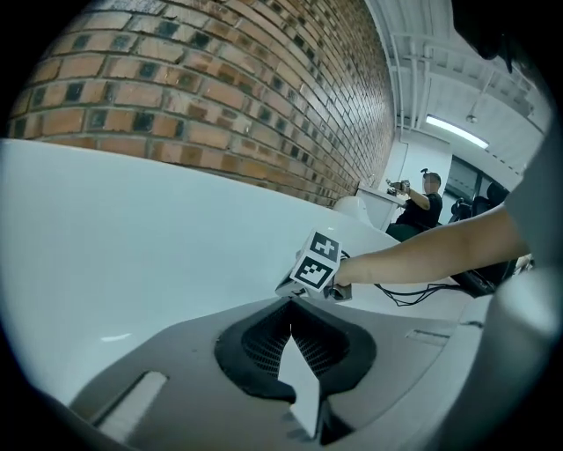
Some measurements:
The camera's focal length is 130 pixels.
Q1. Say how far the spot at pixel (x=234, y=224) is from the spot at pixel (x=323, y=178). [centimetres]
A1. approx. 58.6 centimetres

Q2. At what distance from the camera does the spot at pixel (x=323, y=178) appear? [centimetres]
A2. approx. 72.9 centimetres

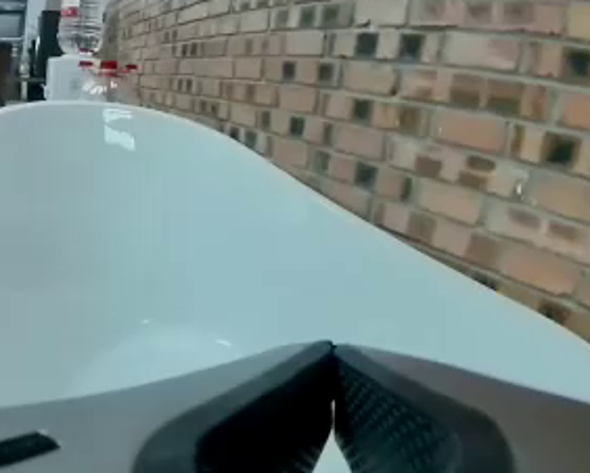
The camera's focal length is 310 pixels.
Q3. Say how far the spot at pixel (x=88, y=38) is from the spot at pixel (x=191, y=342). [centimetres]
A3. approx. 165.5 centimetres

Q4. At what distance from the camera does the spot at pixel (x=409, y=168) appear? [centimetres]
A4. approx. 49.5 centimetres

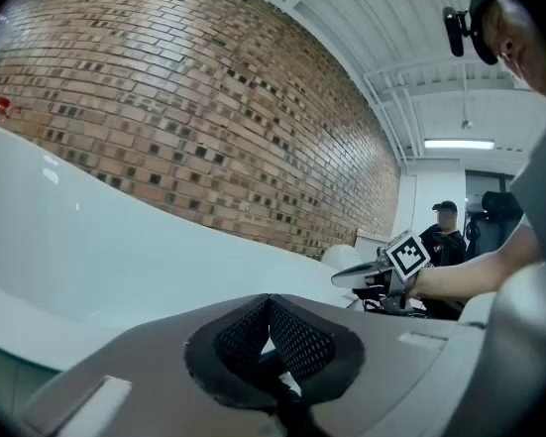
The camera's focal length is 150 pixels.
Q5. Say how far the spot at pixel (x=262, y=102) is from the spot at pixel (x=400, y=215). [centimetres]
A5. approx. 334.0 centimetres

Q6. At what distance from the camera does the spot at pixel (x=400, y=215) appear? [centimetres]
A6. approx. 260.7 centimetres

